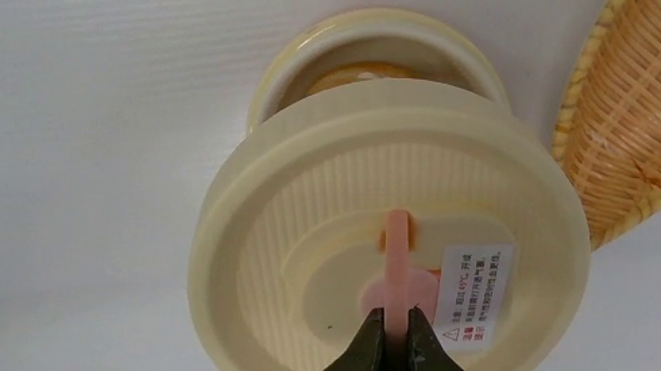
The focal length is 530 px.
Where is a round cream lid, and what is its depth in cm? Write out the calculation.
Pixel: (288, 258)
Edges: (193, 249), (586, 227)
Span in pixels = √((586 - 193)² + (249 - 227)²) = 394 px
Actual span ≈ 10.9 cm
Depth = focal length · actual span / span in pixels = 530 · 10.9 / 394 = 14.7 cm
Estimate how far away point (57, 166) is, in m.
0.26
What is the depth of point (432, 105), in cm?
12.9
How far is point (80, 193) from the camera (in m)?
0.27
